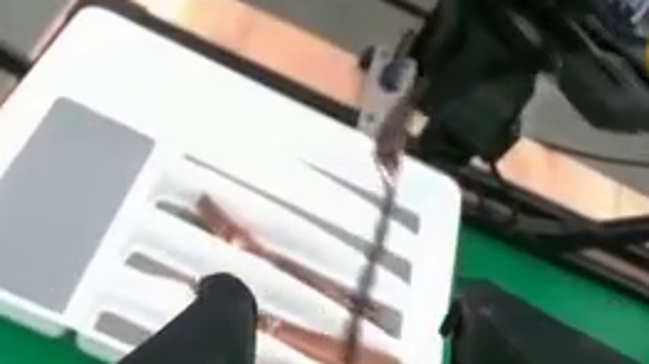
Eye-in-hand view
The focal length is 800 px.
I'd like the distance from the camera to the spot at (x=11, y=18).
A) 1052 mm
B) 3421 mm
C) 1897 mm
C) 1897 mm
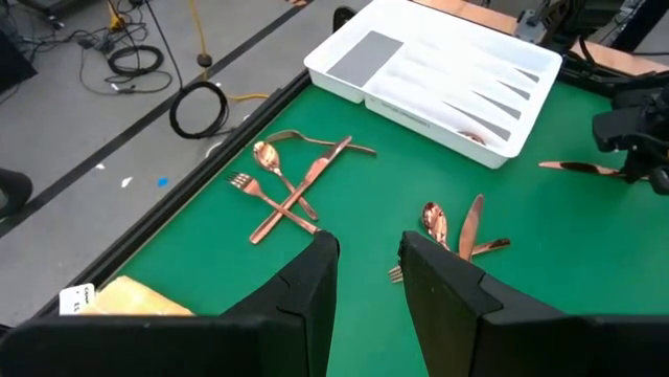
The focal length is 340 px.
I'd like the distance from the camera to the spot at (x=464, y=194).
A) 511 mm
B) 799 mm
A) 511 mm
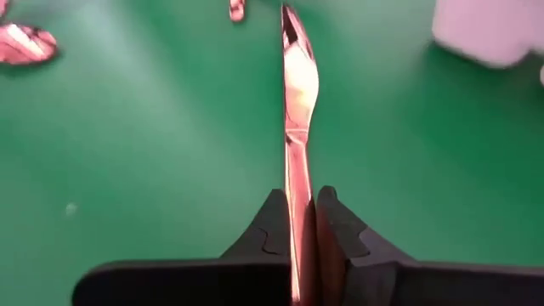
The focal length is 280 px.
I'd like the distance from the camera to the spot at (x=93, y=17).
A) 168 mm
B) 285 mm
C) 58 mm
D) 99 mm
A) 168 mm
